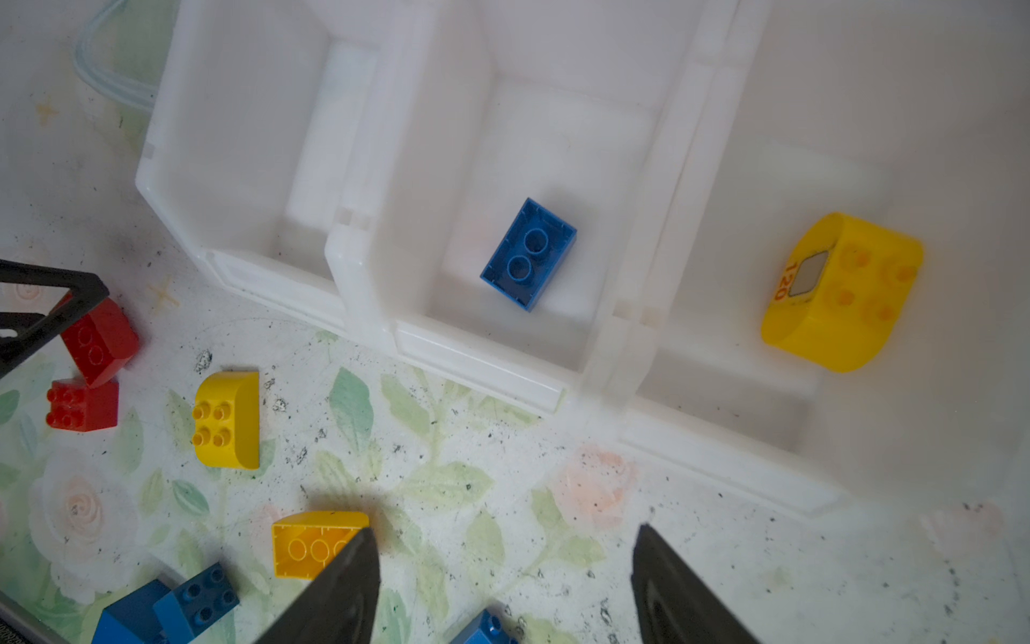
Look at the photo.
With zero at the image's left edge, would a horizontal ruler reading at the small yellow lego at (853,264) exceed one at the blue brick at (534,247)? yes
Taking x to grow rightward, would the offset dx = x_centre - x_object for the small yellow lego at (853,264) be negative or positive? negative
